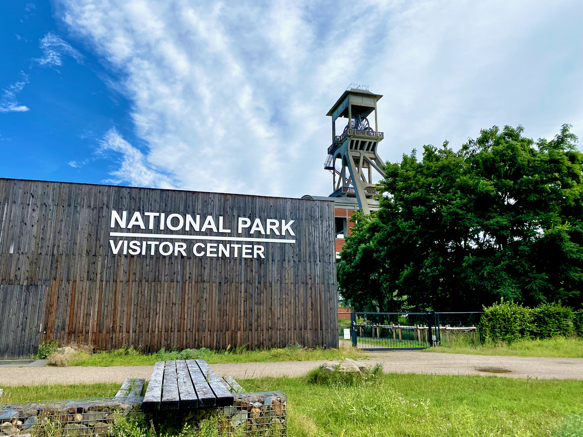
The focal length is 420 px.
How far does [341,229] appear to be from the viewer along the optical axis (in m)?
50.0

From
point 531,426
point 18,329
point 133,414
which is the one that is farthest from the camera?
point 18,329

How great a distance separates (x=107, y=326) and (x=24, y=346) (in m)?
2.47

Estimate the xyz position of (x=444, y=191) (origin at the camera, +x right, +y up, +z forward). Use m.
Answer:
(8.88, 1.54, 24.38)

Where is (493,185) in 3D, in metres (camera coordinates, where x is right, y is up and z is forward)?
(10.94, 1.76, 22.77)

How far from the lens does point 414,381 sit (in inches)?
343

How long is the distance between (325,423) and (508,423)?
7.77 feet

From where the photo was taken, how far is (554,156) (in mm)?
22109

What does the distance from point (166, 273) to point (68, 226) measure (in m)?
3.69

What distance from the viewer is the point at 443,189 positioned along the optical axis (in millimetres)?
24391

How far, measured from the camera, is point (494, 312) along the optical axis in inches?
707

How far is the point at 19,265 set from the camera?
45.2 feet

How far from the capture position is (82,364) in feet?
39.5

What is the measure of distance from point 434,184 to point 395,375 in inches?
674

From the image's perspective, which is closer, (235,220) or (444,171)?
(235,220)

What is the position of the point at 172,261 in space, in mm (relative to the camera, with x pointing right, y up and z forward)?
(-4169, -1512, 14773)

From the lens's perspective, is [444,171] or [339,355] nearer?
[339,355]

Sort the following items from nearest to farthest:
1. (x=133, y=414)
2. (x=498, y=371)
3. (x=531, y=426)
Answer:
(x=133, y=414) → (x=531, y=426) → (x=498, y=371)

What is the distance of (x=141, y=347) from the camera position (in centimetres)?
1398

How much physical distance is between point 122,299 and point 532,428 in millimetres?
12452

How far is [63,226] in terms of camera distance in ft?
47.0

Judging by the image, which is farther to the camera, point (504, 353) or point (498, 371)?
point (504, 353)

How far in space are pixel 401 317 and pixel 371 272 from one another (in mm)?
4857
